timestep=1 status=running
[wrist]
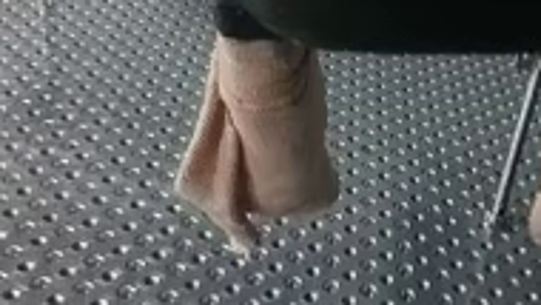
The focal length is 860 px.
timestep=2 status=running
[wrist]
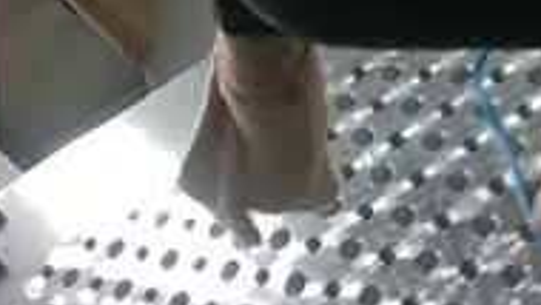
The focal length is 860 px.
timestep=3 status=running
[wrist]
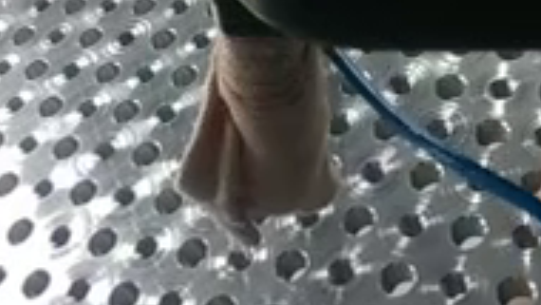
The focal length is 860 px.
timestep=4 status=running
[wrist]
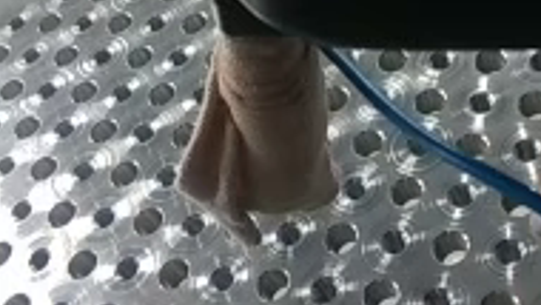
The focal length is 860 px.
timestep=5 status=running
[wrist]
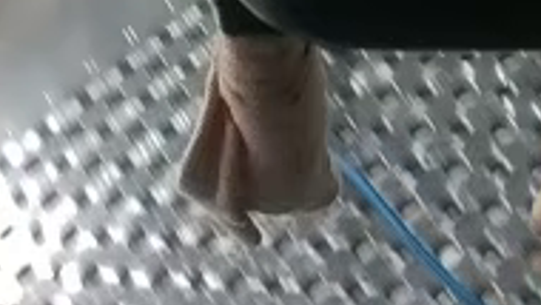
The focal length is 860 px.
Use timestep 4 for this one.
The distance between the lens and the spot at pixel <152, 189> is 25 centimetres.
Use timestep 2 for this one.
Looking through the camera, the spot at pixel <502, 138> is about 26 centimetres away.
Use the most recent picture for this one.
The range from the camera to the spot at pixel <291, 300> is 28 centimetres.
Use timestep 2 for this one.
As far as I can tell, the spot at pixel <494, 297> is 23 centimetres from the camera.
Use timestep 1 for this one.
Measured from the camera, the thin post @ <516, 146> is 48 centimetres away.
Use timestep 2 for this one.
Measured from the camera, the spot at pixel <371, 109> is 30 centimetres away.
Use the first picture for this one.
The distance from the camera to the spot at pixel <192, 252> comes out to 47 centimetres.
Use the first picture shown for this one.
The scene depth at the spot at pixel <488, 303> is 45 centimetres.
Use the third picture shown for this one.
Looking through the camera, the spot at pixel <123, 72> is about 28 centimetres away.
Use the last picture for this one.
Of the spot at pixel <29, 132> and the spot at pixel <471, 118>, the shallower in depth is the spot at pixel <471, 118>.
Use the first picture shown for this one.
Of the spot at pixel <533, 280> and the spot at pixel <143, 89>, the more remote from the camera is the spot at pixel <143, 89>.
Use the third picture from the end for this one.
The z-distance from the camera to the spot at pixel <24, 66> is 30 centimetres.
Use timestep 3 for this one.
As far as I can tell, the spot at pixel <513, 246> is 19 centimetres from the camera.
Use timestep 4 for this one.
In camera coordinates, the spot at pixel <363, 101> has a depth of 23 centimetres.
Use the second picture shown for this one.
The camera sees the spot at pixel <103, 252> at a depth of 33 centimetres.
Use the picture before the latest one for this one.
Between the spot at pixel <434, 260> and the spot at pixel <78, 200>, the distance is 11 centimetres.
